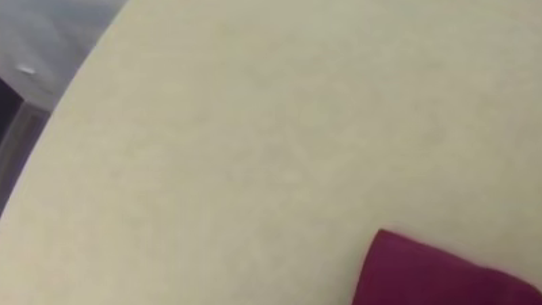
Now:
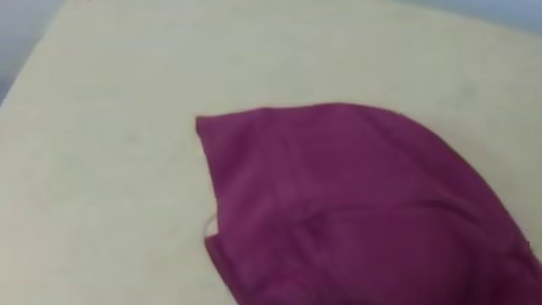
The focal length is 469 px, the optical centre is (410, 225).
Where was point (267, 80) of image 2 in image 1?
[476, 103]
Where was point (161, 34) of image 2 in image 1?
[324, 1]
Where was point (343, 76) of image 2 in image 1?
out of view
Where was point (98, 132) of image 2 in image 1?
[224, 129]
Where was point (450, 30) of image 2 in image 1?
out of view
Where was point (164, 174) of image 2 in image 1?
[324, 216]
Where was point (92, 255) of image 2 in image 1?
out of view
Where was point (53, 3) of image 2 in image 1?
out of view
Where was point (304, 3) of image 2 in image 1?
out of view
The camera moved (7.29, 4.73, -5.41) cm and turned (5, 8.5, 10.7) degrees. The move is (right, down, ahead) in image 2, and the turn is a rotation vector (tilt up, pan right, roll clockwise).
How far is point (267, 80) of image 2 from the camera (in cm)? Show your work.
In image 1: (476, 103)
Lens distortion: too large to triangulate
Estimated depth ≈ 25.3 cm
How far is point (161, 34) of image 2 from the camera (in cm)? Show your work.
In image 1: (324, 1)
Lens distortion: too large to triangulate
Estimated depth ≈ 25.6 cm
